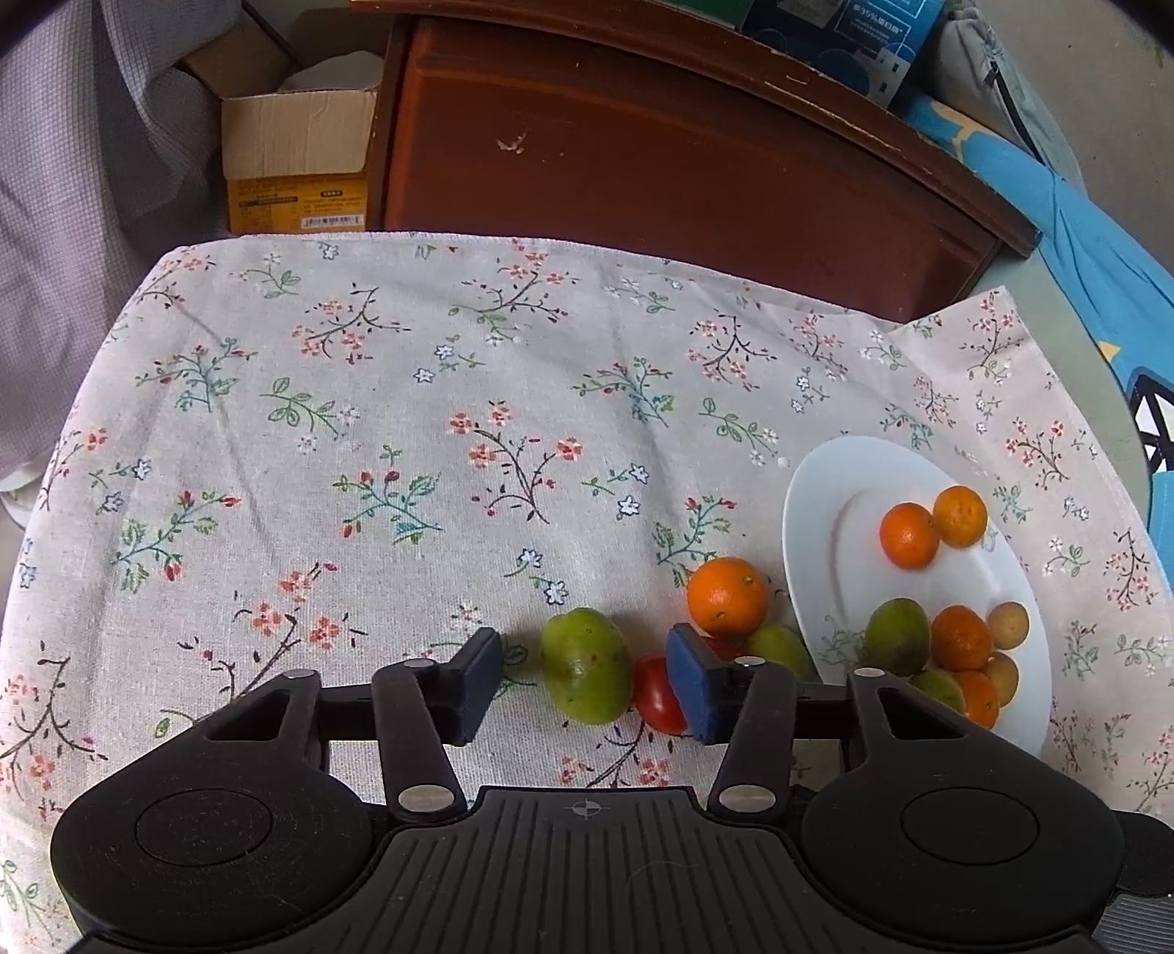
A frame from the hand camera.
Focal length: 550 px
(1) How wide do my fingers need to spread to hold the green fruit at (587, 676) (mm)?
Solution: Roughly 27 mm.
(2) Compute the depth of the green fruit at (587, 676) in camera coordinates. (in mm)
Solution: The depth is 154 mm.
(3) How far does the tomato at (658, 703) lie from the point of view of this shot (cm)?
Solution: Looks like 16.1 cm.
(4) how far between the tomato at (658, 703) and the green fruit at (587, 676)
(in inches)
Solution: That's roughly 1.0 in.
